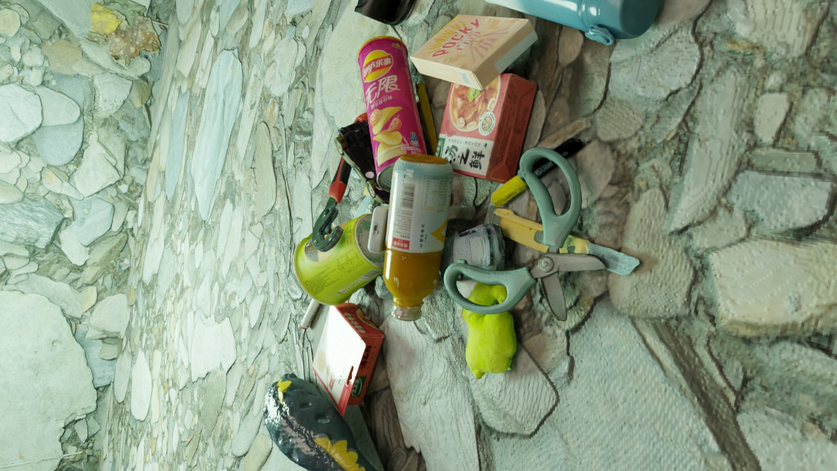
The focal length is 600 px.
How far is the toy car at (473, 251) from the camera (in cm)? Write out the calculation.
Opposite edges: (442, 253), (505, 253)
Actual size across the view ~ 7.0 cm
Size in pixels = 505 - 442 = 63 px
Distance from the camera = focal length * actual size / size in pixels = 600 * 7.0 / 63 = 66.7 cm
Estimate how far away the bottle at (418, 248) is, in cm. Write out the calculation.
Opposite edges: (425, 154), (407, 320)
Actual size across the view ~ 19.1 cm
Size in pixels = sqrt((425 - 407)**2 + (320 - 154)**2) = 167 px
Distance from the camera = focal length * actual size / size in pixels = 600 * 19.1 / 167 = 68.6 cm
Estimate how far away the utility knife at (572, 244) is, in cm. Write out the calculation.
Opposite edges: (493, 214), (635, 268)
Actual size across the view ~ 15.0 cm
Size in pixels = sqrt((635 - 493)**2 + (268 - 214)**2) = 152 px
Distance from the camera = focal length * actual size / size in pixels = 600 * 15.0 / 152 = 59.2 cm
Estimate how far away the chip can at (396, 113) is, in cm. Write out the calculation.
Opposite edges: (367, 41), (389, 190)
Actual size across the view ~ 19.8 cm
Size in pixels = sqrt((389 - 367)**2 + (190 - 41)**2) = 151 px
Distance from the camera = focal length * actual size / size in pixels = 600 * 19.8 / 151 = 78.7 cm
